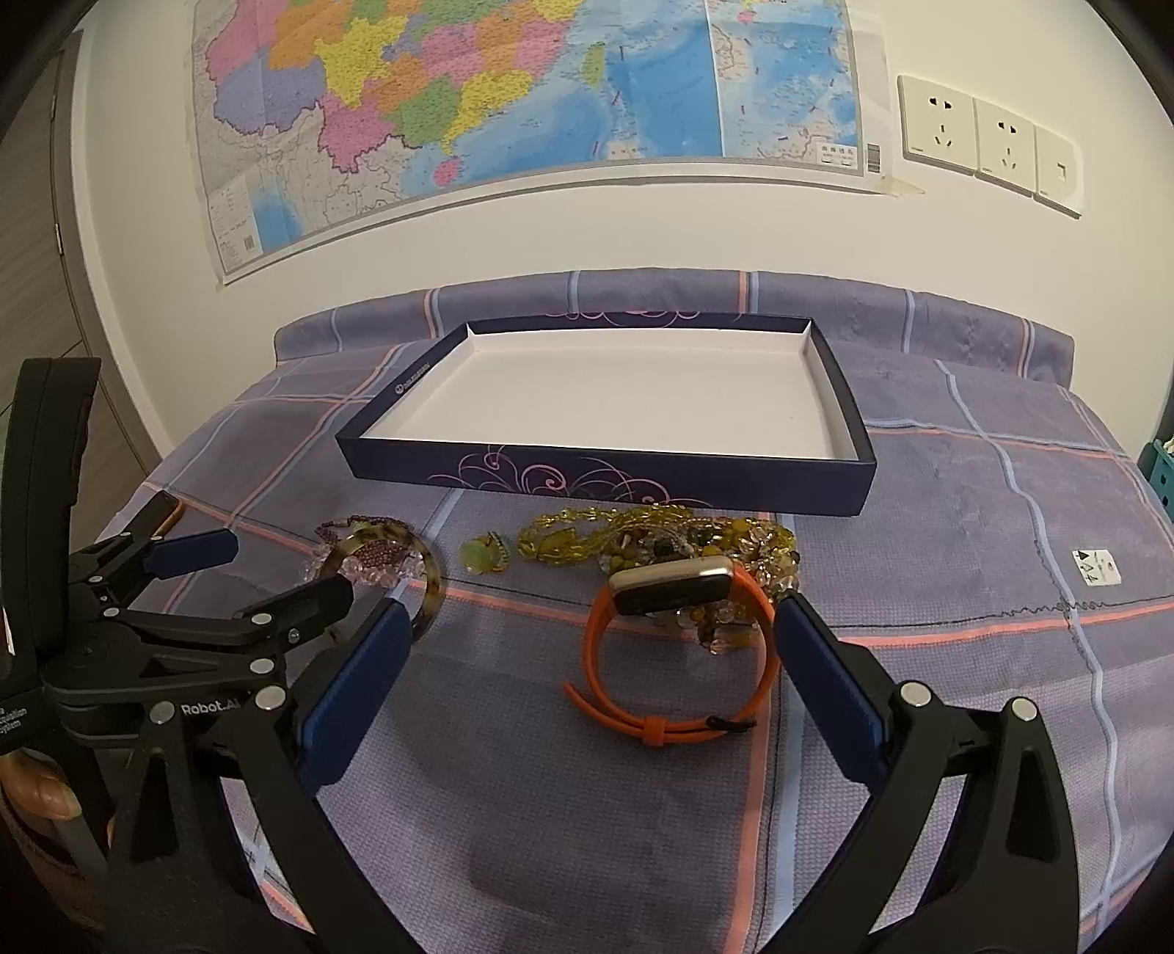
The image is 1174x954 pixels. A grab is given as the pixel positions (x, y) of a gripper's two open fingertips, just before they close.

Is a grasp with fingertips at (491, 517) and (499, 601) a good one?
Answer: Yes

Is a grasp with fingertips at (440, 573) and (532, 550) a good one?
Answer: No

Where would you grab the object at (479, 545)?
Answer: [[487, 515], [500, 604]]

